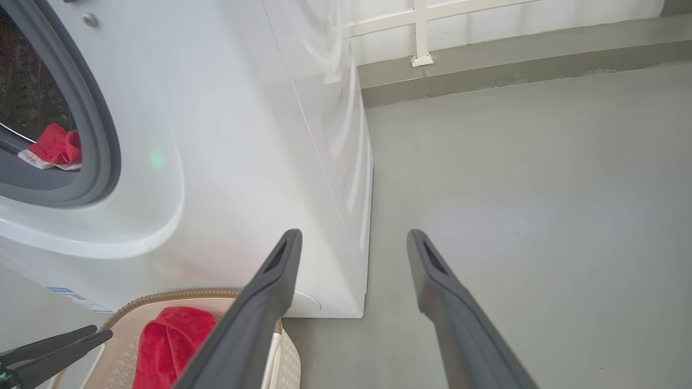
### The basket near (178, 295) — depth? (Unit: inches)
I'd say 14.6 in.

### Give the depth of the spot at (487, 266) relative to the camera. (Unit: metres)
It's about 0.426 m away.

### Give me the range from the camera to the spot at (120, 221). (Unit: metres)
I'd estimate 0.308 m.

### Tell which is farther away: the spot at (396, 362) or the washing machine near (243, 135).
The spot at (396, 362) is more distant.

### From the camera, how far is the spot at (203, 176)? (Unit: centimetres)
Close to 21.6 cm.

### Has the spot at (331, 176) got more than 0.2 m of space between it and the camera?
Yes

